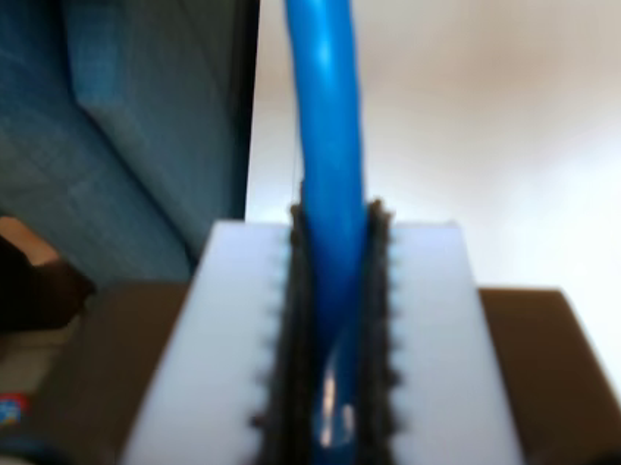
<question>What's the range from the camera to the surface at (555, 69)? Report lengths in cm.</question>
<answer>162.3 cm.</answer>
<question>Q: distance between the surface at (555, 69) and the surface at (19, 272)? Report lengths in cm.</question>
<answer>129.2 cm.</answer>
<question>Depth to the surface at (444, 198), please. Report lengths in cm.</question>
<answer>154.5 cm.</answer>
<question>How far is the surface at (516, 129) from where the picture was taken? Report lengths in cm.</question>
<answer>158.2 cm.</answer>
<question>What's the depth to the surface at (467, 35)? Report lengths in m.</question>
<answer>1.664 m.</answer>
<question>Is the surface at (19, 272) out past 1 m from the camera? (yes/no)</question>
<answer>Yes.</answer>
